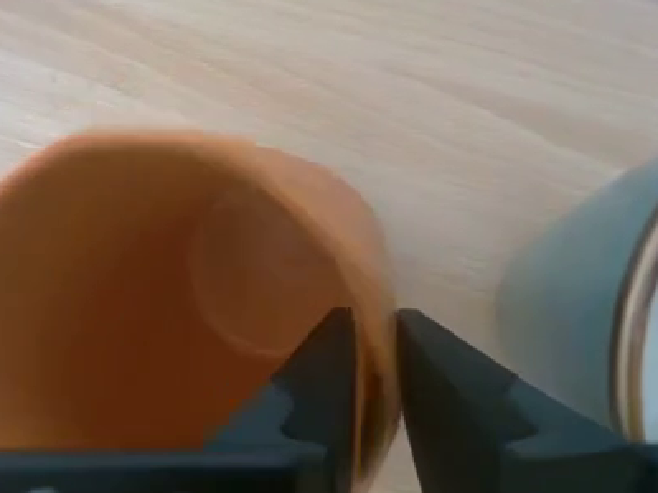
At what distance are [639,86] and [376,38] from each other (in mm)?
96

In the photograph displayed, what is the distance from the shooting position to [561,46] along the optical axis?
0.628 feet

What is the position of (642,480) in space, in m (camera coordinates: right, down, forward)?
(0.022, 0.016, 0.036)

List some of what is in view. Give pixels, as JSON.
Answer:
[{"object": "brown-orange mug", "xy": [136, 295]}]

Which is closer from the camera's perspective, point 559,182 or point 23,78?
point 559,182

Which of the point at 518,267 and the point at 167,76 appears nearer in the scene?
the point at 518,267

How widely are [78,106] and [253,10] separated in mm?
77

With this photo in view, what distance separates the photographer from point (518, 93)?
192mm

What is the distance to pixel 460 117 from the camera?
0.19m

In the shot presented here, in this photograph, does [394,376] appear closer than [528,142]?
Yes

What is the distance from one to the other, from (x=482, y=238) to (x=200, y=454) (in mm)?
166

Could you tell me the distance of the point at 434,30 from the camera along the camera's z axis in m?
0.20

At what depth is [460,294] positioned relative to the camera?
0.19 m

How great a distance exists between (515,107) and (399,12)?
5.6cm

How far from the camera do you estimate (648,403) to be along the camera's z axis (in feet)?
0.58

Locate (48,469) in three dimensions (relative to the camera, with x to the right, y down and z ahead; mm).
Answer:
(-18, 14, 34)

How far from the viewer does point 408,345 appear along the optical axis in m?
0.09

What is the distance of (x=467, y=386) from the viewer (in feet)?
0.24
